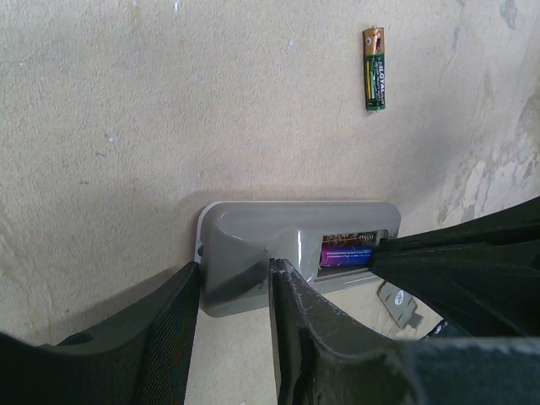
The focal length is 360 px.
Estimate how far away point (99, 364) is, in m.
0.05
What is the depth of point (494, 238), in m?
0.16
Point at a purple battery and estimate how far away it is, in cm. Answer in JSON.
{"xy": [336, 255], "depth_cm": 18.1}
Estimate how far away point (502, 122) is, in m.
0.32
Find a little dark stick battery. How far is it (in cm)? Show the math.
Location: (373, 35)
Edge pixels: (373, 27), (375, 110)
Size in pixels = √((375 - 373)² + (110 - 27)²) = 83 px
True size ≈ 4.2 cm
Distance from the camera = focal length × true size / size in pixels = 360 × 4.2 / 83 = 18.2 cm
